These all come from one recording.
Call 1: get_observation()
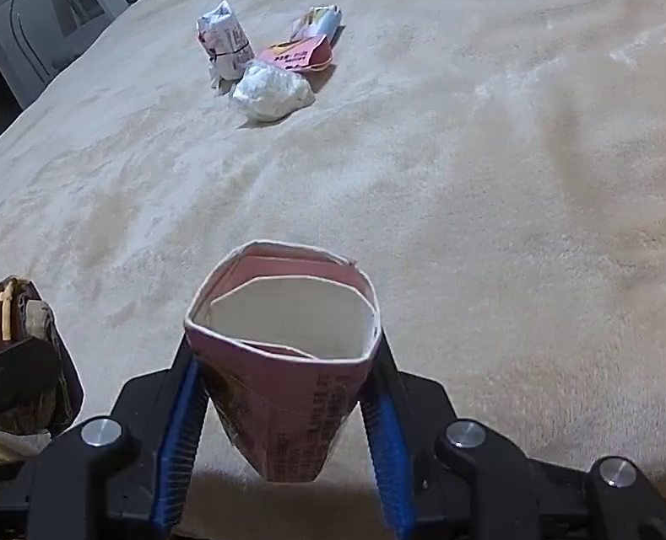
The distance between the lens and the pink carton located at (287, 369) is eighty-nine millimetres.
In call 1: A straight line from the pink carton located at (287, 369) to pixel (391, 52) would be three hundred fifty-six millimetres long.
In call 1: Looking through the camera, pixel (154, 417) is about eighty-four millimetres away.
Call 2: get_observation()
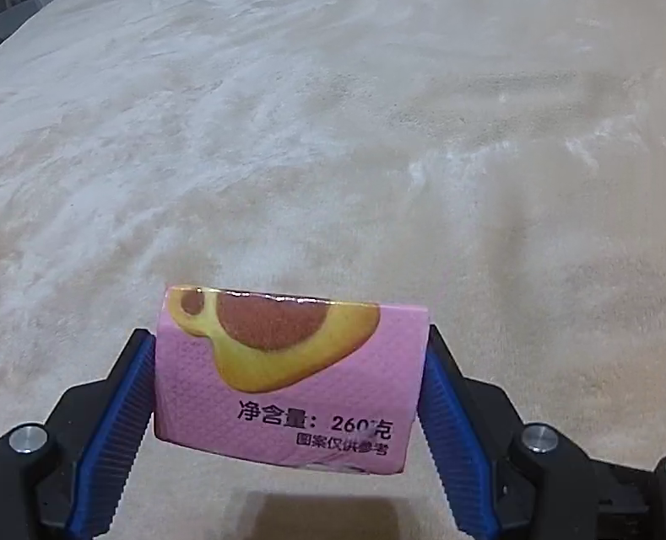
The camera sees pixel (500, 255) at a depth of two hundred thirty-four millimetres.
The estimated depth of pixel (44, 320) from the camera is two hundred fifty-one millimetres.
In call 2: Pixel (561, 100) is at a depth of three hundred nineteen millimetres.
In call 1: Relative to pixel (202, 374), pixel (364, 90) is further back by two hundred sixty-two millimetres.
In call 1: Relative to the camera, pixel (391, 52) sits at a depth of three hundred eighty-six millimetres.
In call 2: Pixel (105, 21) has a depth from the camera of six hundred forty-six millimetres.
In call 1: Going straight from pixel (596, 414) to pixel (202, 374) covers one hundred sixty-two millimetres.
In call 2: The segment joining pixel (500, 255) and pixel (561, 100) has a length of one hundred fifty-nine millimetres.
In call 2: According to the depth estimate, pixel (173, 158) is three hundred thirty-seven millimetres from the camera.
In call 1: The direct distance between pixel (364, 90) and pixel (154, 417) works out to three hundred twenty-six millimetres.
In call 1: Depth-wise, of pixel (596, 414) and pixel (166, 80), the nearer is pixel (596, 414).
